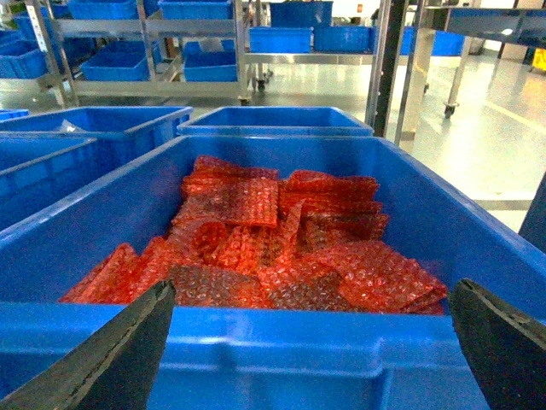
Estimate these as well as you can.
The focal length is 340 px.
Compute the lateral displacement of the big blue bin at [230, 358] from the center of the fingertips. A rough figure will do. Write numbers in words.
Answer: Thirty millimetres left.
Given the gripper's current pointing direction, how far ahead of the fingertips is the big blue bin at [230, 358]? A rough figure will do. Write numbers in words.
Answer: Eighteen millimetres.
